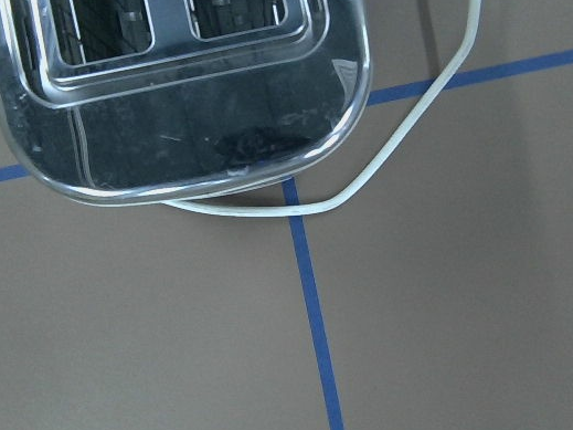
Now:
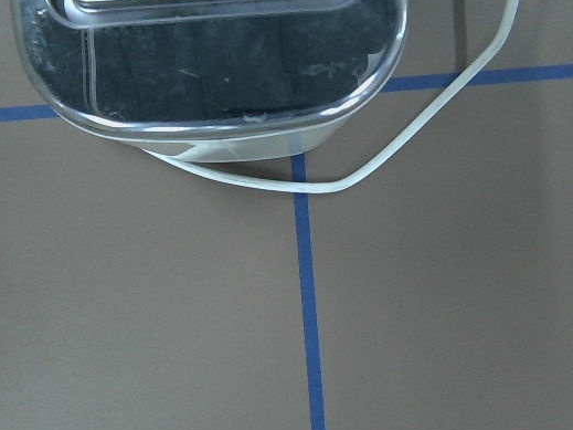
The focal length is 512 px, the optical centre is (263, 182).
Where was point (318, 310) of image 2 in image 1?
[326, 326]
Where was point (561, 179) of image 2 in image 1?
[545, 169]
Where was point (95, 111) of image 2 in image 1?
[89, 183]
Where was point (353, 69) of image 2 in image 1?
[325, 113]
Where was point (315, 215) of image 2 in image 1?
[311, 234]
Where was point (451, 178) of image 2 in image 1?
[438, 182]
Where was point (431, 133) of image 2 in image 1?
[413, 140]
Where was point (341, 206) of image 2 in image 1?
[336, 222]
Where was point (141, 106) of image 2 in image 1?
[129, 174]
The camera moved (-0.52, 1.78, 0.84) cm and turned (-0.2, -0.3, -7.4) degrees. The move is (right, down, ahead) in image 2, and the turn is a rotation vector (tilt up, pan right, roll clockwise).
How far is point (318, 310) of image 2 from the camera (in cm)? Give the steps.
In image 1: (326, 326)
Lens distortion: small
With the camera's turn undone = (326, 326) rotated by (0.2, 0.3, 7.4) degrees = (310, 331)
Parallax in y = 331 - 310 = 21 px
Pixels from centre = 331 - 182 = 149 px
Depth = (focal length × move down - pixels from centre × move ahead) / parallax = (512 × 1.78 - 149 × 0.84) / 21 = (911.36 - 125.16) / 21 = 786.2 / 21 = 37.4 cm
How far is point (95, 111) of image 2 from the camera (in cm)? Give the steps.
In image 1: (89, 183)
Lens distortion: small
With the camera's turn undone = (89, 183) rotated by (0.2, 0.3, 7.4) degrees = (93, 159)
Parallax in y = 159 - 111 = 48 px
Pixels from centre = 159 - 182 = -23 px
Depth = (focal length × move down - pixels from centre × move ahead) / parallax = (512 × 1.78 - (-23) × 0.84) / 48 = (911.36 - (-19.32)) / 48 = 930.68 / 48 = 19.4 cm
